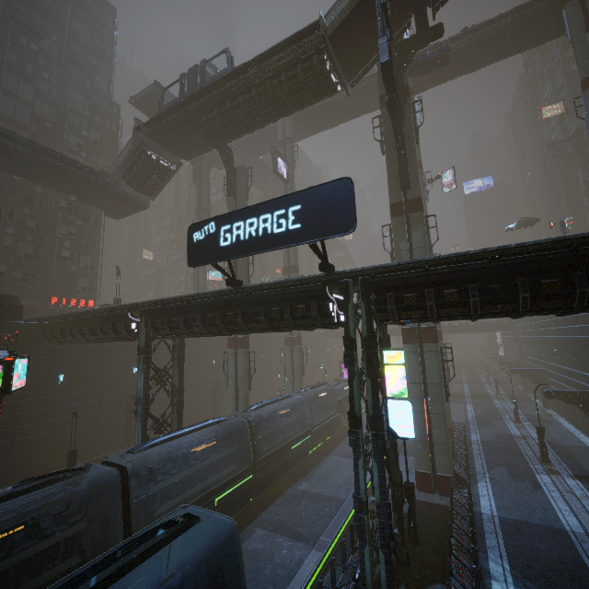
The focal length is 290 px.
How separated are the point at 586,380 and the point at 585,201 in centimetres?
4775

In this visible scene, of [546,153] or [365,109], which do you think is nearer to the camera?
[365,109]

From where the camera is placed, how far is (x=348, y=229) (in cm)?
966

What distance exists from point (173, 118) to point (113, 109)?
1060 inches

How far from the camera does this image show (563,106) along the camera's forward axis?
163 ft

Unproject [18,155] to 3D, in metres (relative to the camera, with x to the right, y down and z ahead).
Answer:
(-23.68, -11.90, 25.30)

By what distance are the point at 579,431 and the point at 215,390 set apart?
39742mm

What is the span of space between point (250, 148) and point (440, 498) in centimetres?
5012

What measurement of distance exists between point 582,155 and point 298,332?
182ft

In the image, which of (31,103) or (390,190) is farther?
(31,103)

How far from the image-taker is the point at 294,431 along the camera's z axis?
23812 mm

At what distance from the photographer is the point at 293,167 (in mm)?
39531

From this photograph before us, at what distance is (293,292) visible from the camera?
42.2 ft

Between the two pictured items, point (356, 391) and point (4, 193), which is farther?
point (4, 193)

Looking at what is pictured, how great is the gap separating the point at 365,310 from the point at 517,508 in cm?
1528

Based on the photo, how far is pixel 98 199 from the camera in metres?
33.1

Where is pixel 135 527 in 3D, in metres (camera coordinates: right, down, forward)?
(-7.25, 10.65, 13.45)

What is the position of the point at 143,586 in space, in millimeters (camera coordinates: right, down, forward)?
(-3771, 7279, 7336)

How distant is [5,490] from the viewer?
9555 mm

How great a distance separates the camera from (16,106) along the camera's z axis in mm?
32344

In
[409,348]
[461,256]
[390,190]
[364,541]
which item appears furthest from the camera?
[390,190]

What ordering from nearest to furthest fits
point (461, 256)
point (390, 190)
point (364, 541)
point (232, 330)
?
1. point (461, 256)
2. point (364, 541)
3. point (232, 330)
4. point (390, 190)

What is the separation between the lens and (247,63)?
21.8m
